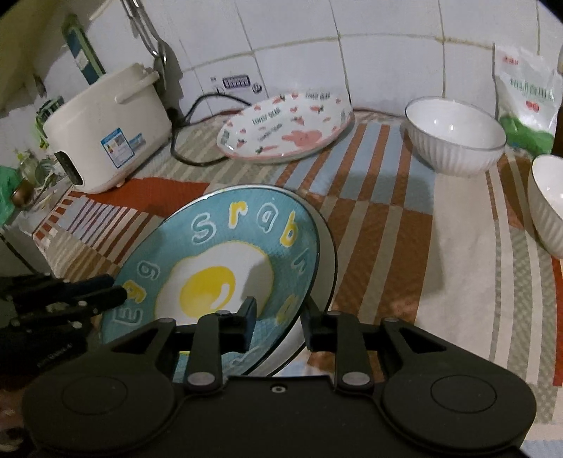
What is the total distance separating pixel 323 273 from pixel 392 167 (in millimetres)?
187

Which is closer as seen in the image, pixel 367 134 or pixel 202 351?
pixel 202 351

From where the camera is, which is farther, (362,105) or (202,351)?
(362,105)

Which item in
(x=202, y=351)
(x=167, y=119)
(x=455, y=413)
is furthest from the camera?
(x=167, y=119)

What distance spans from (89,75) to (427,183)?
34.17 inches

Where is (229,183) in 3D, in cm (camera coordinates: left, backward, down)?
(6.3, -33.5, -8.0)

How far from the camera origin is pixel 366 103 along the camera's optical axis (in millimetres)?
359

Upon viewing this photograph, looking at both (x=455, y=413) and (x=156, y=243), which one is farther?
(x=156, y=243)

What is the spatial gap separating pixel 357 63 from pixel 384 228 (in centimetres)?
27.0

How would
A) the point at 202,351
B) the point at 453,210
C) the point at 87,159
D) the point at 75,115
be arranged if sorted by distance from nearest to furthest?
the point at 202,351, the point at 453,210, the point at 75,115, the point at 87,159

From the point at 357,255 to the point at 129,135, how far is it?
452mm

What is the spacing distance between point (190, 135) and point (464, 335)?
540 mm

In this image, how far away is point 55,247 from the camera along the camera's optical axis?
0.411 meters

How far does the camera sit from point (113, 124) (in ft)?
1.219

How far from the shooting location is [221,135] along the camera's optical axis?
1.204 ft

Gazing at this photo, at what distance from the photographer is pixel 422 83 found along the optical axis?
28.4 cm

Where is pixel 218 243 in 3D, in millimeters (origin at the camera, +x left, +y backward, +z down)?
(52, -225, 0)

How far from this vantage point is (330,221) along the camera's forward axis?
0.245 metres

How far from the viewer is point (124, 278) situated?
0.669 ft

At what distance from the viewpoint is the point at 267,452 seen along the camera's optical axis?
3.7 centimetres

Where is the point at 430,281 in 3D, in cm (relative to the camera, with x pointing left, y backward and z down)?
(-12.0, -17.9, 2.9)

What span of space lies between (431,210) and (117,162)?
19.62 inches

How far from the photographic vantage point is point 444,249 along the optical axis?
190mm
